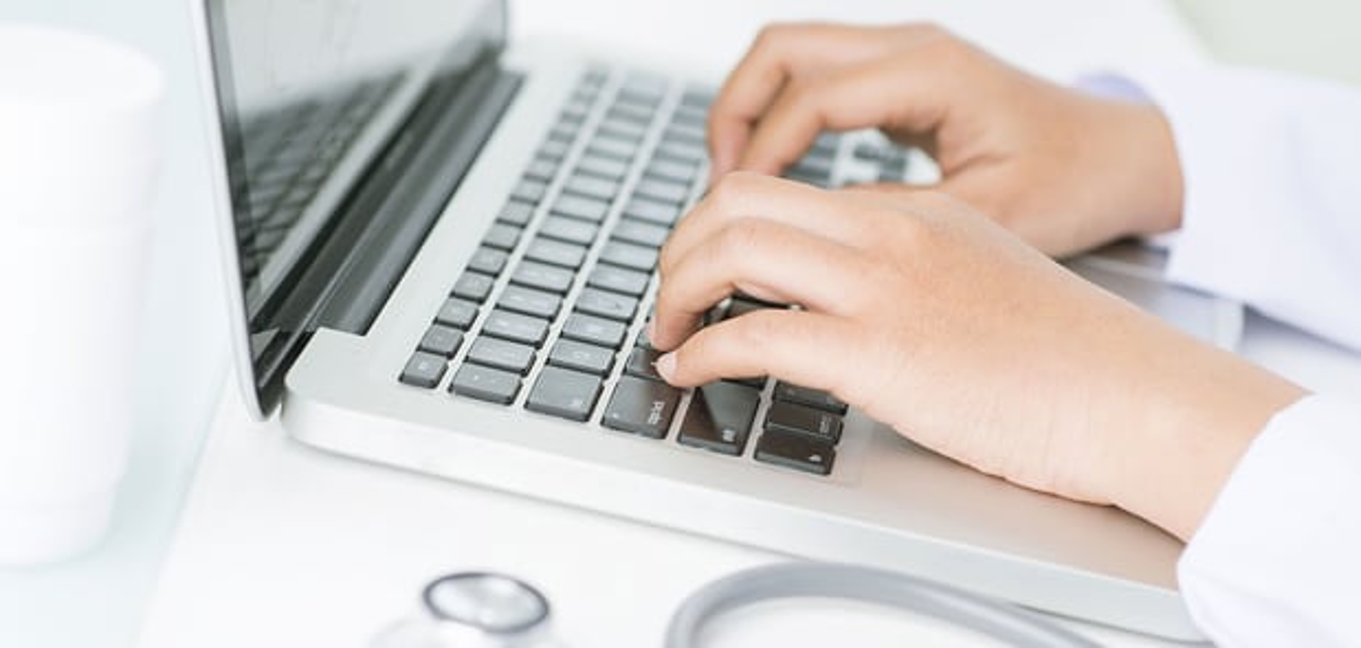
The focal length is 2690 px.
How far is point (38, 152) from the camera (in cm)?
58.1
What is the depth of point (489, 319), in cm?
73.3
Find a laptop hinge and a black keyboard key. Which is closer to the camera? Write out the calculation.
Laptop hinge: at (410, 192), depth ≈ 81.3 cm
Black keyboard key: at (720, 418), depth ≈ 70.2 cm
Depths: 70.2 < 81.3
Answer: black keyboard key
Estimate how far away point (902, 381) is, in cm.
69.5
